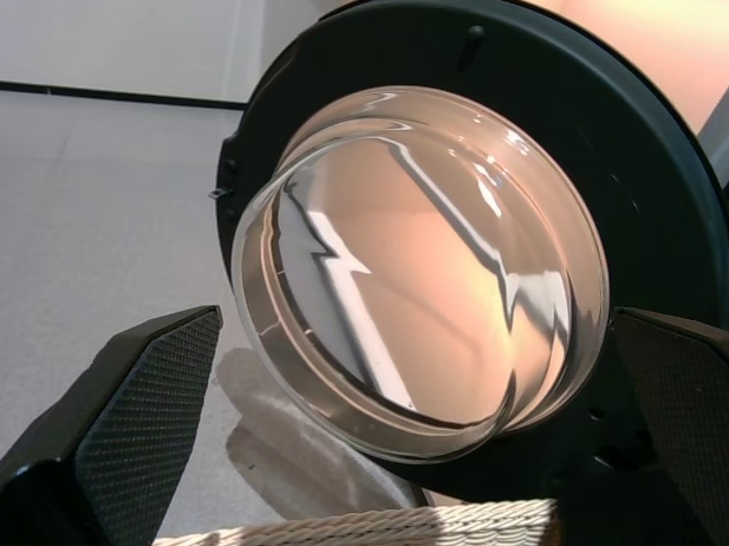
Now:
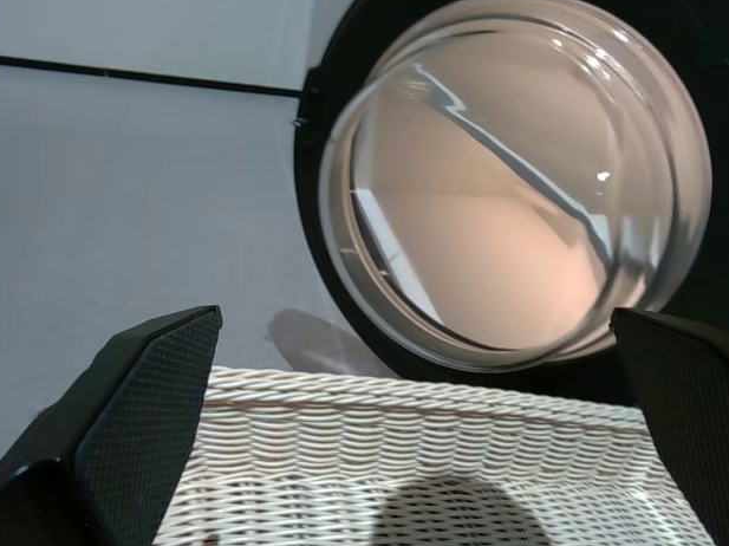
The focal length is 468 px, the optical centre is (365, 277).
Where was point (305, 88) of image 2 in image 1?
[223, 155]
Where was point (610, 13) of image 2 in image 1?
[501, 116]
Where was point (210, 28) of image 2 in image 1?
[157, 44]
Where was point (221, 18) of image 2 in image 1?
[168, 33]
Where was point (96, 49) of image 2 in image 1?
[36, 66]
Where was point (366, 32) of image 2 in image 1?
[275, 111]
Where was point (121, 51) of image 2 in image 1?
[63, 68]
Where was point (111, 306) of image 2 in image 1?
[50, 358]
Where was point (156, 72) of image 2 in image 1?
[102, 89]
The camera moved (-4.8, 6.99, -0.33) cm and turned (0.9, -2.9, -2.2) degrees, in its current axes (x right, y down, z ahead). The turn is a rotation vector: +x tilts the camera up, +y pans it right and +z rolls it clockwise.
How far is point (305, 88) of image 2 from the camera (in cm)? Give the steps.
Match in image 1: (223, 155)
Lens distortion: small
Without the rotation = (223, 155) rotated by (-0.9, 2.9, 2.2) degrees = (254, 160)
Shift in y = 160 − 88 = 72 px
Pixels from centre = 160 − 277 = -117 px
Depth = (focal length × move down − pixels from centre × move ahead) / shift = (468 × 6.99 − (-117) × (-0.33)) / 72 = (3271.32 − 38.61) / 72 = 3232.71 / 72 = 44.9 cm
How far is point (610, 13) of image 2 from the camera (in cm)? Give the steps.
Match in image 1: (501, 116)
Lens distortion: small
Without the rotation = (501, 116) rotated by (-0.9, 2.9, 2.2) degrees = (532, 127)
Shift in y = 127 − 13 = 114 px
Pixels from centre = 127 − 277 = -150 px
Depth = (focal length × move down − pixels from centre × move ahead) / shift = (468 × 6.99 − (-150) × (-0.33)) / 114 = (3271.32 − 49.5) / 114 = 3221.82 / 114 = 28.3 cm
